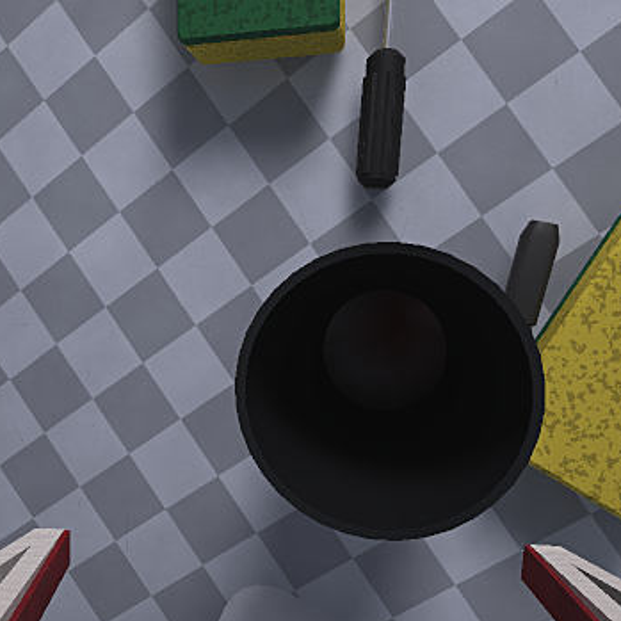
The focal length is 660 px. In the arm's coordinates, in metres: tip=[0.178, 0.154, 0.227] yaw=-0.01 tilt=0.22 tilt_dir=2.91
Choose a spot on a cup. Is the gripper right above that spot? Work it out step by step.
Cup: pixel (390, 390)
Where the gripper would land: (351, 380)
Gap right in the picture ≈ 0.016 m
Gap up in the picture ≈ -0.004 m
Picture right, in the arm's axes = (cos(yaw), sin(yaw)) = (cos(-0.01), sin(-0.01)) = (1.000, -0.010)
Picture up, in the arm's axes = (-sin(yaw), cos(yaw)) = (0.010, 1.000)
Move = gap right · picture right + gap up · picture up = 0.016 · (1.000, -0.010) + (-0.004) · (0.010, 1.000) = (0.016, -0.004) m
Goal = tip + move = (0.178, 0.154) + (0.016, -0.004) = (0.194, 0.150) m
Length of the move = √(0.016² + (-0.004)²) = 0.016 m
Lined up (within 0.02 m)? 0.016 < 0.02, so yes
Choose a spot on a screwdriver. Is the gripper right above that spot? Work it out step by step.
Screwdriver: pixel (381, 112)
Where the gripper would land: (351, 380)
Gap right in the picture ≈ 0.007 m
Gap up in the picture ≈ 0.110 m
Picture right, in the arm's axes = (cos(yaw), sin(yaw)) = (cos(-0.01), sin(-0.01)) = (1.000, -0.010)
Picture up, in the arm's axes = (-sin(yaw), cos(yaw)) = (0.010, 1.000)
Move = gap right · picture right + gap up · picture up = 0.007 · (1.000, -0.010) + 0.110 · (0.010, 1.000) = (0.008, 0.110) m
Goal = tip + move = (0.178, 0.154) + (0.008, 0.110) = (0.186, 0.264) m
Length of the move = √(0.008² + 0.110²) = 0.110 m
Lined up (within 0.02 m)? 0.110 ≥ 0.02, so no
